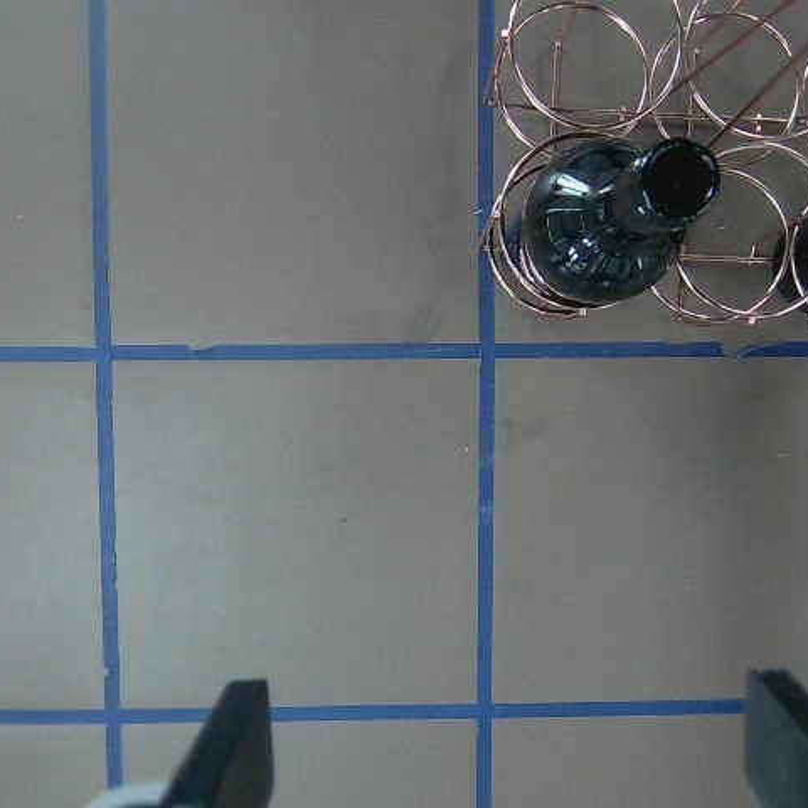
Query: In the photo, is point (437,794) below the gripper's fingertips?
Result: yes
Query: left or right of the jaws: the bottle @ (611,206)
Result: right
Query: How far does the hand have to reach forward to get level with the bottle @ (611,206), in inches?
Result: ~5.5 in
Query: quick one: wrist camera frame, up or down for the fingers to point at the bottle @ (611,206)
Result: up
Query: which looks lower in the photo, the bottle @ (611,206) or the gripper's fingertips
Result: the gripper's fingertips
